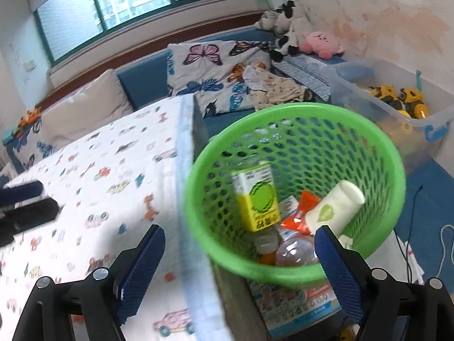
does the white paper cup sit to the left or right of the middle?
right
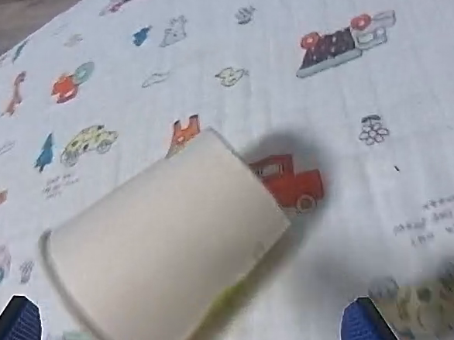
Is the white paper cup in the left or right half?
left
